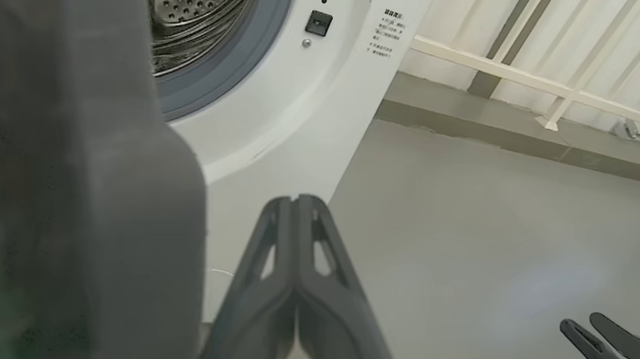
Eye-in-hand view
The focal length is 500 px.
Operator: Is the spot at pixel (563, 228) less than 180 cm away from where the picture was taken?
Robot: yes
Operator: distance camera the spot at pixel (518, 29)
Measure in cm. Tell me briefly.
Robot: The depth of the spot at pixel (518, 29) is 153.5 cm.
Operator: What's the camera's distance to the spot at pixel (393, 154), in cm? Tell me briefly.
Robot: Measured from the camera, the spot at pixel (393, 154) is 132.4 cm away.
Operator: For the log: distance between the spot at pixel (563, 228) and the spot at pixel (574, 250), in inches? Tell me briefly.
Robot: Going straight from the spot at pixel (563, 228) to the spot at pixel (574, 250) covers 3.2 in.
